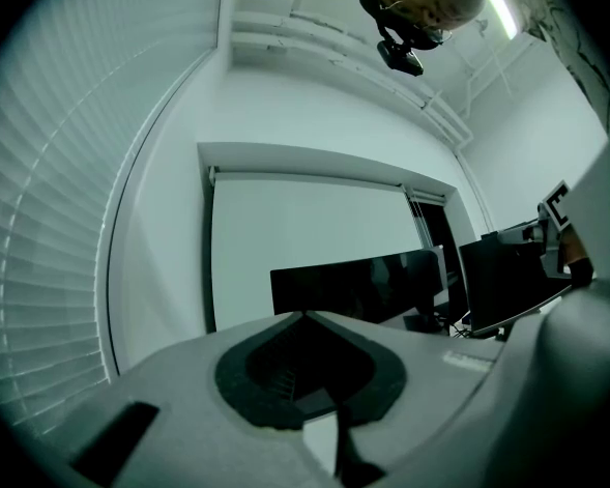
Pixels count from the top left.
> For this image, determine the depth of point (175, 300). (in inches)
13.7 in.
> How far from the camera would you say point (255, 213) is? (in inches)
26.0 in.
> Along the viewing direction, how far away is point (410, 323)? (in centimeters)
37.1 cm.
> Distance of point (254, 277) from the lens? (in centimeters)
59.3 cm.
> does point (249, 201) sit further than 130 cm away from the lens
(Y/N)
N.
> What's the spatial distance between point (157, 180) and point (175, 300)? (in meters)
0.325 m.
